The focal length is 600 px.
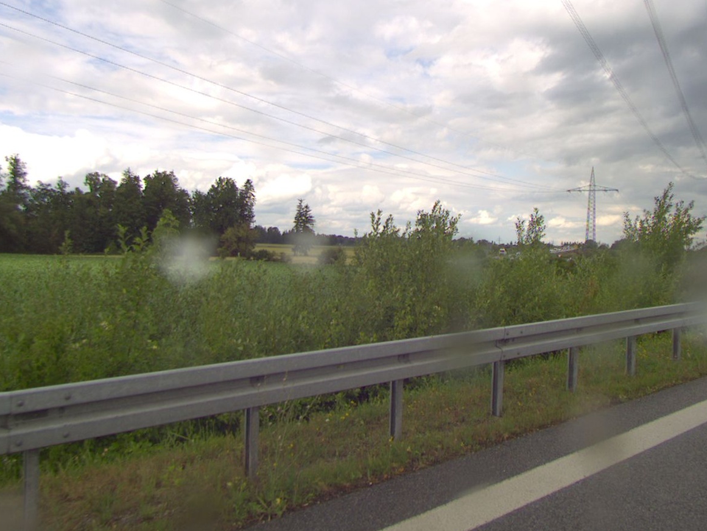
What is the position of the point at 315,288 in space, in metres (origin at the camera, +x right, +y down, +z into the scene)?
(-0.55, 0.32, 8.76)

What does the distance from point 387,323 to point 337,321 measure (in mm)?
1470

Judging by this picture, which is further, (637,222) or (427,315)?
(637,222)

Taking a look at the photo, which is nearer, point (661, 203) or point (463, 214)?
point (463, 214)

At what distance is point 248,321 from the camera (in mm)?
7668

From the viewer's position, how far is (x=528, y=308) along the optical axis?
971 centimetres

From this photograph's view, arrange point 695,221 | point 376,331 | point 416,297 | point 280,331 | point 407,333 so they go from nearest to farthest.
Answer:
point 280,331, point 376,331, point 407,333, point 416,297, point 695,221

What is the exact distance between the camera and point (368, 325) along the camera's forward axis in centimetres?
779

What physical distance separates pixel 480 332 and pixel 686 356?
8.84 ft

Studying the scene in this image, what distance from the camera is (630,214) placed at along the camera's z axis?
63.5ft

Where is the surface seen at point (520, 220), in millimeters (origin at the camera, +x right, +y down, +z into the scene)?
(3979, -1032, 14511)

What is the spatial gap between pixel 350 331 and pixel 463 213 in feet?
19.2

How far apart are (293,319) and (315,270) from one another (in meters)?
2.37

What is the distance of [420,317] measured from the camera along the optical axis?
795 cm

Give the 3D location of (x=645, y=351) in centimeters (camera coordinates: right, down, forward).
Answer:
(411, 116, 868)

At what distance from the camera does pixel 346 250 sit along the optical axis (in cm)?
1183

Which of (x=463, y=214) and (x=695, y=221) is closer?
(x=463, y=214)

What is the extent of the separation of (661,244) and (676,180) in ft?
9.68

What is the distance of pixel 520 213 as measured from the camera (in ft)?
46.7

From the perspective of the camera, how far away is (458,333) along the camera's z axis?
830 centimetres

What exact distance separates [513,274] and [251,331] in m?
4.88

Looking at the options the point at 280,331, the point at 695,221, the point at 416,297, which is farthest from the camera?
the point at 695,221

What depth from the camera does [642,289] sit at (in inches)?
550
